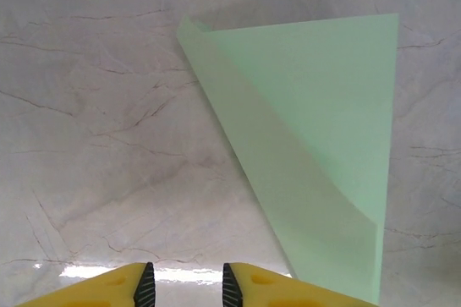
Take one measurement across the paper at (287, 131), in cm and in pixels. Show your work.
Real size ≈ 10.8 cm
Edge pixels: (287, 24), (287, 254)
Apparent size = 254 − 24 = 230 px
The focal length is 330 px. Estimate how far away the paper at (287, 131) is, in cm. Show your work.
Distance from the camera = focal length × real size ÷ apparent size = 330 × 10.8 ÷ 230 = 15.5 cm
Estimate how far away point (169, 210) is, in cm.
15.3
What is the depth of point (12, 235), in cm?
14.8
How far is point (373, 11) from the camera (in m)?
0.15
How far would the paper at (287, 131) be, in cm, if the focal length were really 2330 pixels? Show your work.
Distance from the camera = focal length × real size ÷ apparent size = 2330 × 10.8 ÷ 230 = 109.4 cm
